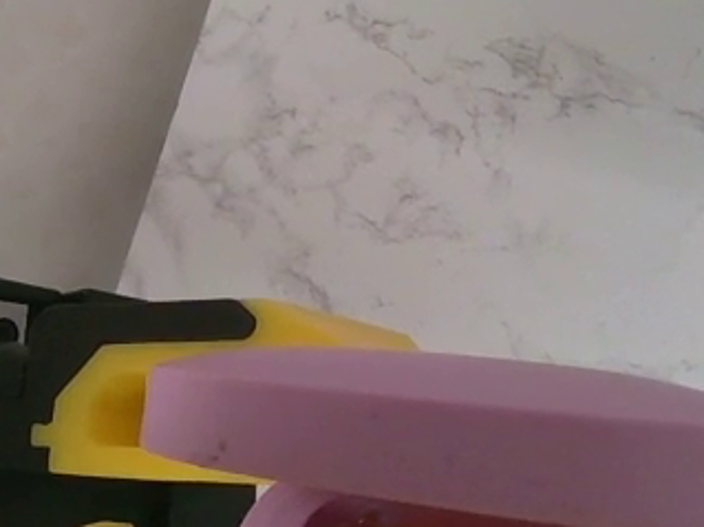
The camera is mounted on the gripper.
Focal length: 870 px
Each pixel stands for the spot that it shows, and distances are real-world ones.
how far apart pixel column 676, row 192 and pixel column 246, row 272 Estimated: 292mm.
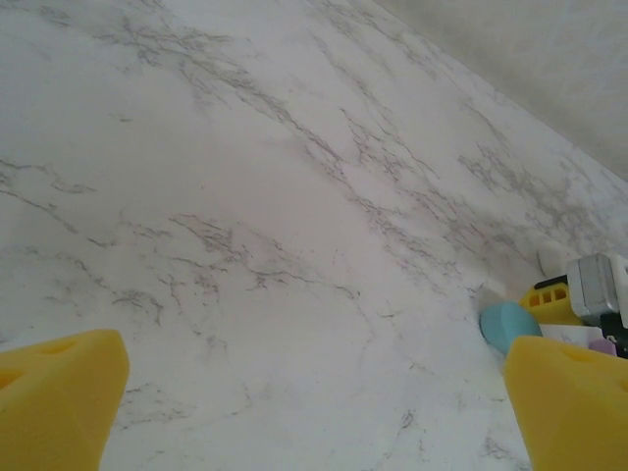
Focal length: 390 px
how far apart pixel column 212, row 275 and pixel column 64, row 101 Estimated: 127mm.
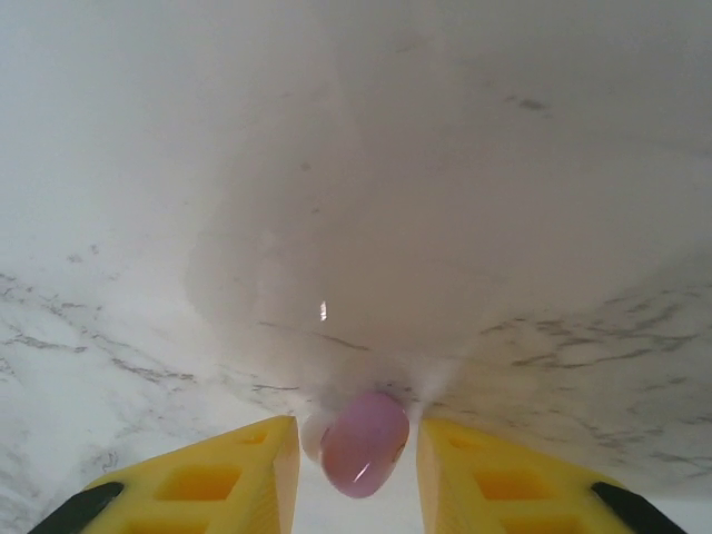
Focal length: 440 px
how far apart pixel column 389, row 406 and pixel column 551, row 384 Estimated: 31mm.
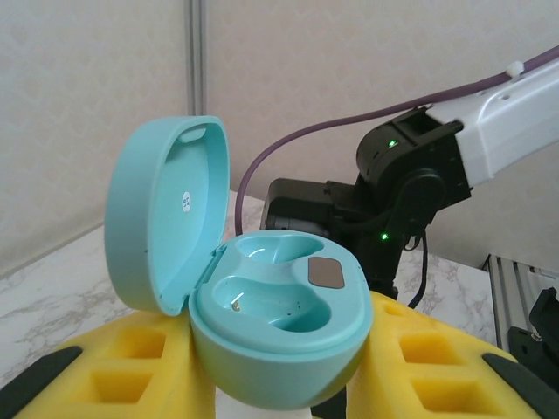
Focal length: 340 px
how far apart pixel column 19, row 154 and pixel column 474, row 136 Estimated: 602mm.
